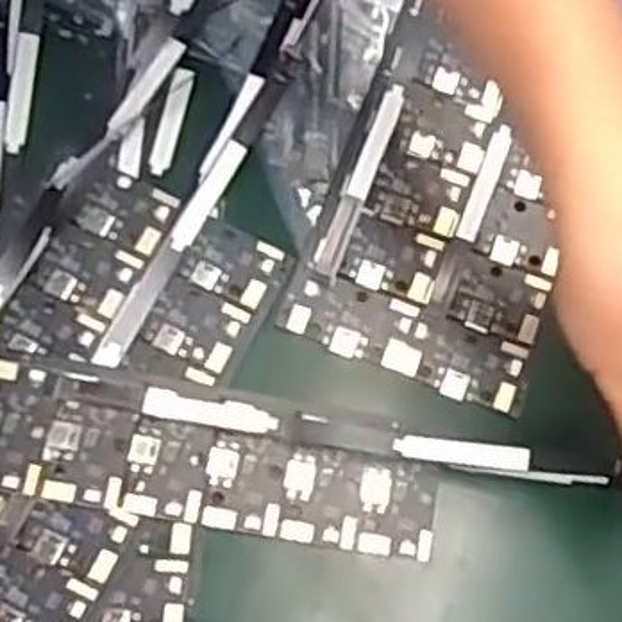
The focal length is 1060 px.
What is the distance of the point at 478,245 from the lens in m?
0.325

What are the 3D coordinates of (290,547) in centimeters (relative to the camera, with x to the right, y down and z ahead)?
(-0.6, 6.7, 30.0)

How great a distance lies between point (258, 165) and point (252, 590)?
0.129 m

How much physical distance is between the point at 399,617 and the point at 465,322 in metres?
0.090

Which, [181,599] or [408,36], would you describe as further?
[408,36]

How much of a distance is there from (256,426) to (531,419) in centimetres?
8.3

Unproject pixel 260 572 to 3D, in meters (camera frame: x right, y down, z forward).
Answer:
(-0.014, 0.074, 0.298)

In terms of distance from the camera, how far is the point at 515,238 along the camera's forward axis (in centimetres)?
32.6

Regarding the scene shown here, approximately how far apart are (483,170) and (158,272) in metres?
0.105

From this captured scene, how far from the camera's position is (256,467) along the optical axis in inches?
11.97

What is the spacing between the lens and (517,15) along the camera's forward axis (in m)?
0.204

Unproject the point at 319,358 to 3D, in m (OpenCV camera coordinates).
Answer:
(0.003, 0.014, 0.320)

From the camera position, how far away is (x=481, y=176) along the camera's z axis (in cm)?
32.9

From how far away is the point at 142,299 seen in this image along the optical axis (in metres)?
0.318

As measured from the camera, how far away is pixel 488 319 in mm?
322

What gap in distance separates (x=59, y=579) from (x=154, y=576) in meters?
0.025

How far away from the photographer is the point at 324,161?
0.332 m

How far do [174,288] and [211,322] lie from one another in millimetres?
15

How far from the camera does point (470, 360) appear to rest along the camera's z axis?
0.320 m

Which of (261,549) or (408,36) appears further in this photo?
(408,36)
